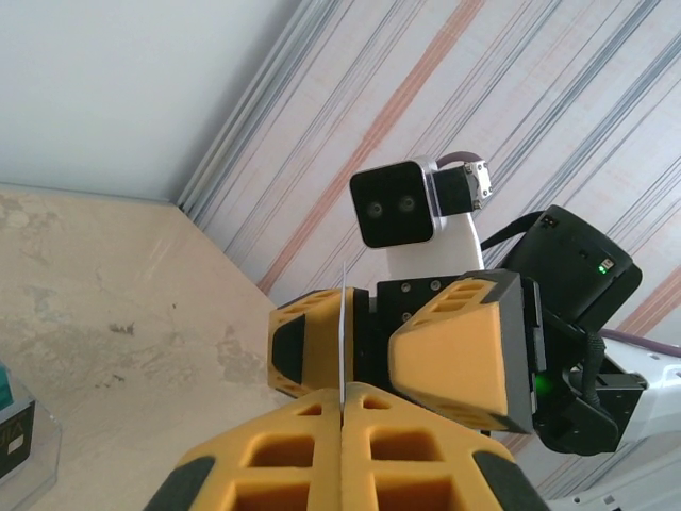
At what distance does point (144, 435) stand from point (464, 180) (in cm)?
37.2

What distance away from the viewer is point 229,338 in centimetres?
59.7

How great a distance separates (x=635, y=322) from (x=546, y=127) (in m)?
0.332

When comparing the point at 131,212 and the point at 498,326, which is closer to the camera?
the point at 498,326

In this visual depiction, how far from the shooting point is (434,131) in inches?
28.53

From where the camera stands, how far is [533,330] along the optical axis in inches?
7.09

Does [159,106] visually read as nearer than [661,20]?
No

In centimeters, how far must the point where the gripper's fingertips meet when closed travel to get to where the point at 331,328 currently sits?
8.6

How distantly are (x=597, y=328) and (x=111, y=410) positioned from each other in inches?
16.20

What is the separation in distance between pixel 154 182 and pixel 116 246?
1.044ft

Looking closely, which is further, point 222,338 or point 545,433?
point 222,338

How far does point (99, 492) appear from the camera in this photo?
0.325 meters

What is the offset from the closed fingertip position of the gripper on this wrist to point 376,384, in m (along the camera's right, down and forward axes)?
(0.019, 0.032, 0.113)

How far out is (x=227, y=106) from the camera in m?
0.871

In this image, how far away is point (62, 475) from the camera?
0.318 meters

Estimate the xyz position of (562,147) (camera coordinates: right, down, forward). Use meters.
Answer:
(0.359, -0.167, 0.654)

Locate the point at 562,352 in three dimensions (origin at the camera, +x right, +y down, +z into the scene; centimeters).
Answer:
(14.0, 6.2, 25.5)

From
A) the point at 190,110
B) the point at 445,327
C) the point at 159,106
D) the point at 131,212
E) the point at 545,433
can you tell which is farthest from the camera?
the point at 190,110

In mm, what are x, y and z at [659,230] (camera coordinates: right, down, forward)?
(483, -33, 613)

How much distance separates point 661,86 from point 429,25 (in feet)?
1.212

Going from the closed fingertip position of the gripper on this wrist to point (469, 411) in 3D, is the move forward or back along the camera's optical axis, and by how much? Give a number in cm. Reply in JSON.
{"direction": "forward", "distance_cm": 3.0}

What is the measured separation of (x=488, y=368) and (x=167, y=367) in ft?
1.441

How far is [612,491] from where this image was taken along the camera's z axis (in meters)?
0.384

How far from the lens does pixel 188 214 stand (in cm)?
90.7

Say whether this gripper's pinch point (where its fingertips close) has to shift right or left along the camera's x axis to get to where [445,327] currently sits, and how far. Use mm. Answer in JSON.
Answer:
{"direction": "right", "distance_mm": 32}

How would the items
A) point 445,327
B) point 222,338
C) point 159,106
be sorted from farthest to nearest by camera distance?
1. point 159,106
2. point 222,338
3. point 445,327

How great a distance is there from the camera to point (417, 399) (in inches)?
4.83
